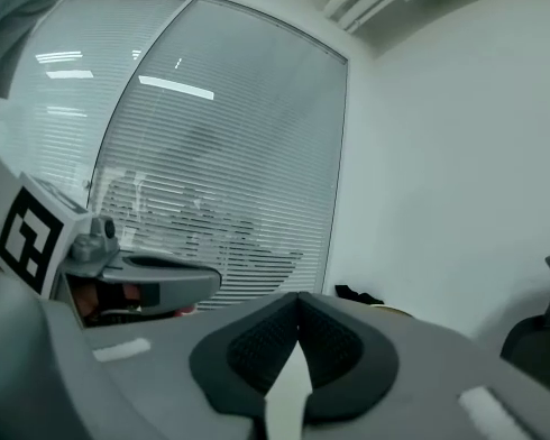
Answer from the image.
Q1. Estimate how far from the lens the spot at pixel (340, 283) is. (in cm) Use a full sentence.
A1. Measured from the camera, the spot at pixel (340, 283) is 86.0 cm away.

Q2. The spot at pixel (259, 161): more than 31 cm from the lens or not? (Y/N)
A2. Y

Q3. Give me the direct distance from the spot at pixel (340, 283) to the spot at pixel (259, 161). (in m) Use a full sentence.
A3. The estimated distance from the spot at pixel (259, 161) to the spot at pixel (340, 283) is 0.756 m.

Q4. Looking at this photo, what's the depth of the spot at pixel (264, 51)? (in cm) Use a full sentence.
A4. From the viewpoint of this photo, the spot at pixel (264, 51) is 66.9 cm away.

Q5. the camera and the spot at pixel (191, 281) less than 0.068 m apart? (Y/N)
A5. N

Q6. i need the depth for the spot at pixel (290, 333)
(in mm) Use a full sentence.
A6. Relative to the camera, the spot at pixel (290, 333) sits at a depth of 100 mm.

